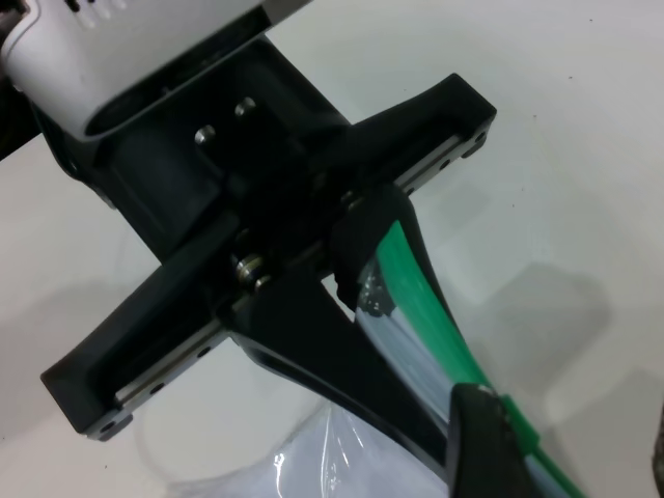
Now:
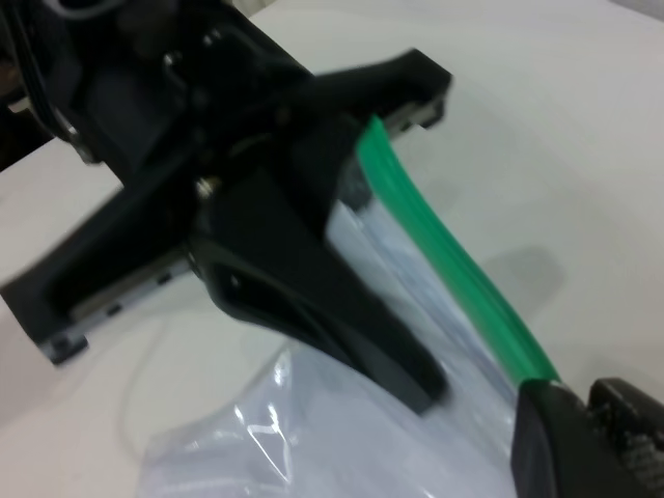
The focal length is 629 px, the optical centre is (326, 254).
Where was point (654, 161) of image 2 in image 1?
out of view
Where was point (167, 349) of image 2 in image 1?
hidden
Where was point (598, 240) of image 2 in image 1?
[661, 230]
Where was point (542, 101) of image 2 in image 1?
[595, 79]
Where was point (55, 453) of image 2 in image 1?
[98, 446]
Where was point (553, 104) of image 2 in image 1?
[607, 83]
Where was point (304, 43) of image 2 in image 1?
[336, 19]
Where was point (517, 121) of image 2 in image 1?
[568, 102]
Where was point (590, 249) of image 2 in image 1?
[654, 240]
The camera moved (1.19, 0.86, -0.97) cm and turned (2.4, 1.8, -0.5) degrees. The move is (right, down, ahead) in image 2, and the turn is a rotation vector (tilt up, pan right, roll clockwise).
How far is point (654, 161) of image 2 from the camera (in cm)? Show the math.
Same point in image 1: out of view, so can't triangulate
Depth by eye ≈ 29.4 cm
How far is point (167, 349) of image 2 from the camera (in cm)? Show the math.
Same point in image 1: hidden, so can't triangulate
Depth by eye ≈ 34.6 cm
